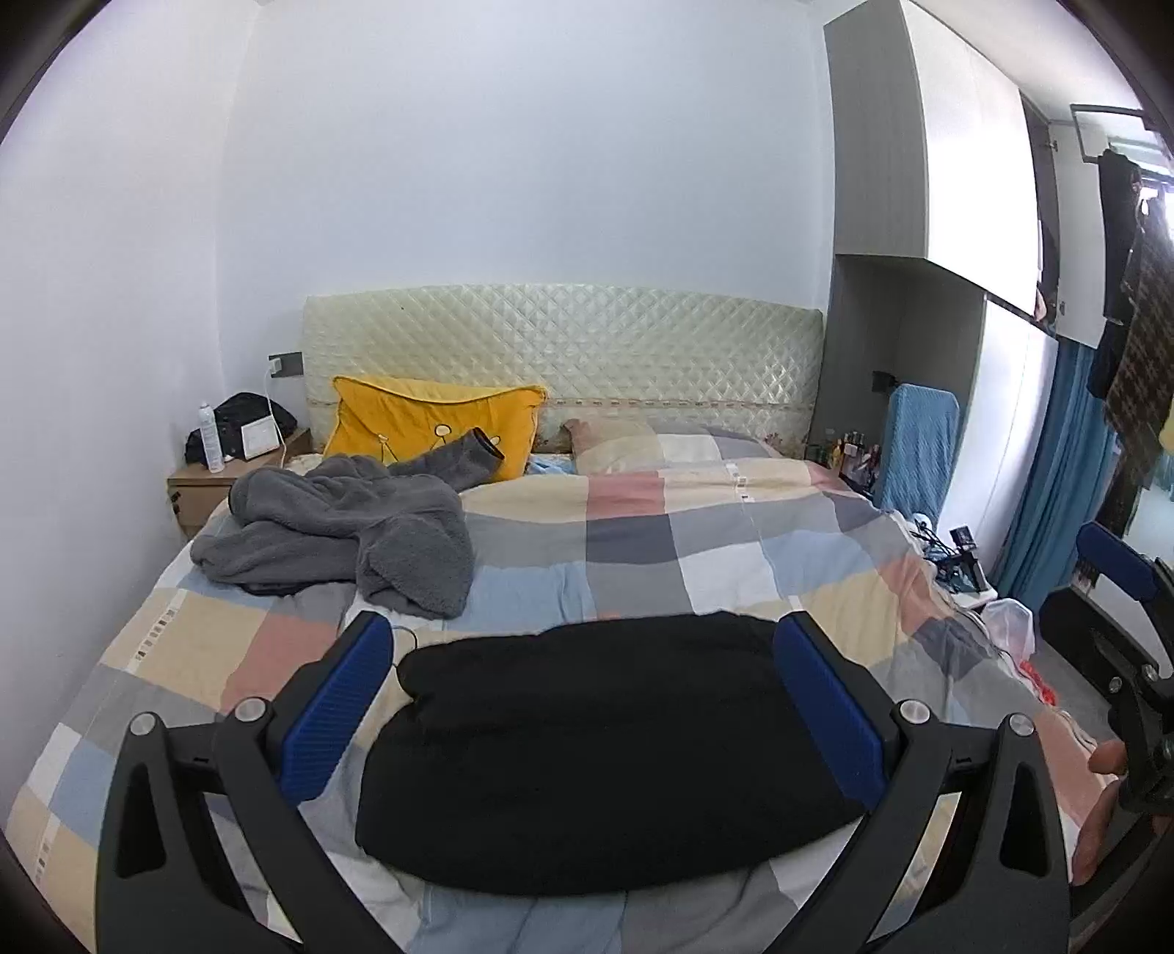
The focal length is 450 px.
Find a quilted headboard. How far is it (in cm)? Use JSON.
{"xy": [706, 359], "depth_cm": 135.4}
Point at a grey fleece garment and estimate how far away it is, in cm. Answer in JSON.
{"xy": [365, 521], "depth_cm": 77.3}
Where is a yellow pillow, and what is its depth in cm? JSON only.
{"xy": [389, 419], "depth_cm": 119.6}
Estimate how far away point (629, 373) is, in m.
1.350
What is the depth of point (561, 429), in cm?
138.6
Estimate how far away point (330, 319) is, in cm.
119.6
